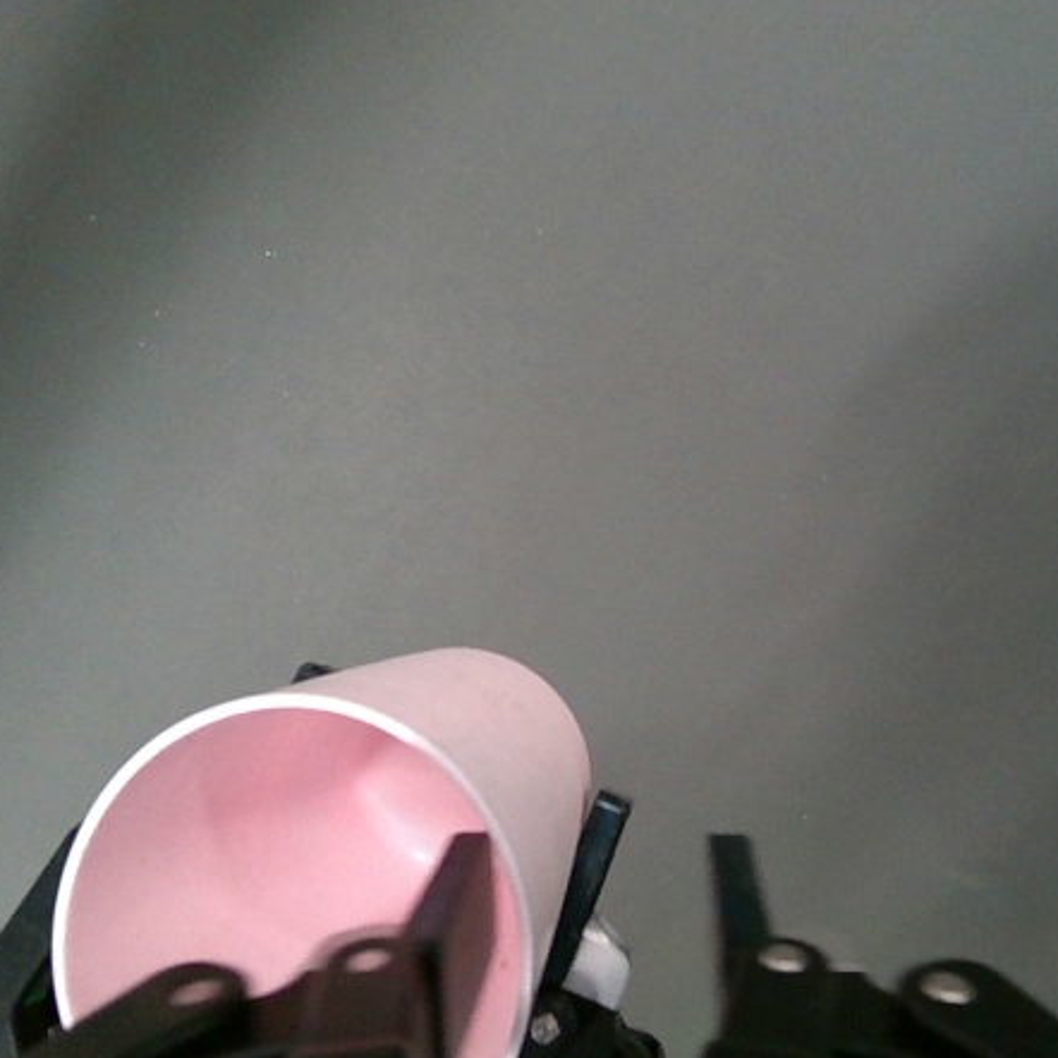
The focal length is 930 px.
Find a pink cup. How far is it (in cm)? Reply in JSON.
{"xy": [286, 819], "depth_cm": 21.1}
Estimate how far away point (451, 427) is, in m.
0.56
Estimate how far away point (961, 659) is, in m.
0.59
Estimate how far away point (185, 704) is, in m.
0.64
